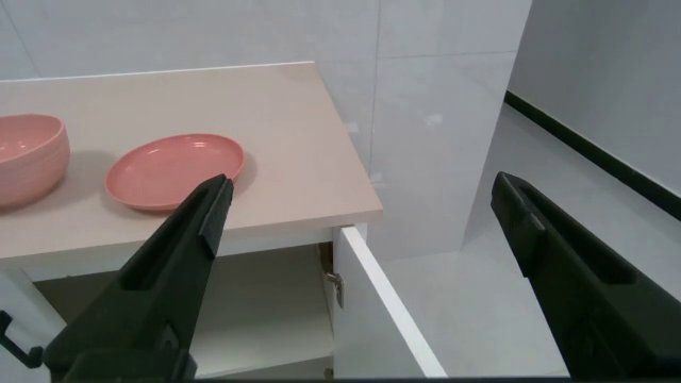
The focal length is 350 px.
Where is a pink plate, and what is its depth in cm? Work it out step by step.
Location: (154, 176)
Endpoints: (114, 198), (232, 140)
Apparent span = √((232 − 114)² + (198 − 140)²) = 131 px
Real span ≈ 16.4 cm
Distance from the camera = focal length × real span ÷ apparent span = 350 × 16.4 ÷ 131 = 43.8 cm
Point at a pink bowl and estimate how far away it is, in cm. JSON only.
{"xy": [32, 128], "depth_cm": 46.6}
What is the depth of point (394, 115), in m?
1.021
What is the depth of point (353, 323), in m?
0.460
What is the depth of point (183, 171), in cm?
47.6
